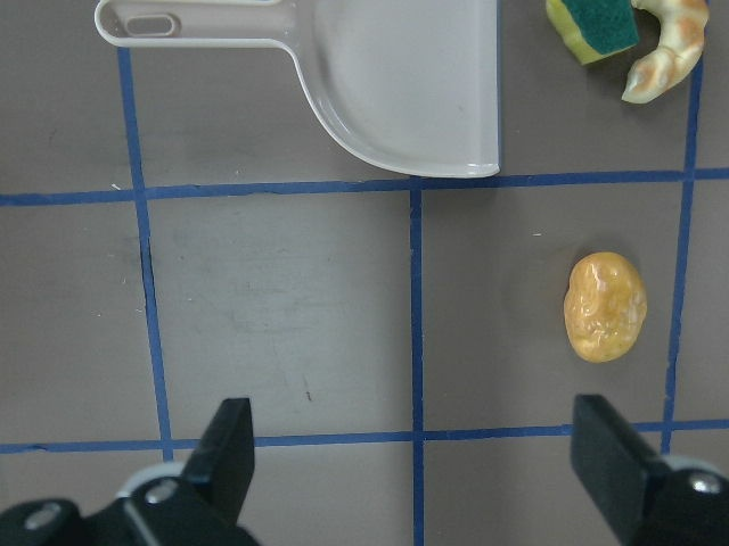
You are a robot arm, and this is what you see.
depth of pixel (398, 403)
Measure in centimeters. 50.0cm.
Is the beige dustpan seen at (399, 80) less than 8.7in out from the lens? No
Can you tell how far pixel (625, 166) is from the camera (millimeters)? Roughly 461mm from the viewpoint.
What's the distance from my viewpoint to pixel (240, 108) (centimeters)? The depth is 44.7cm.
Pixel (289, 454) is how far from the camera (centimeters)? The camera is 50.9cm from pixel (289, 454).
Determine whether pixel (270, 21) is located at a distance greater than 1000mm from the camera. No
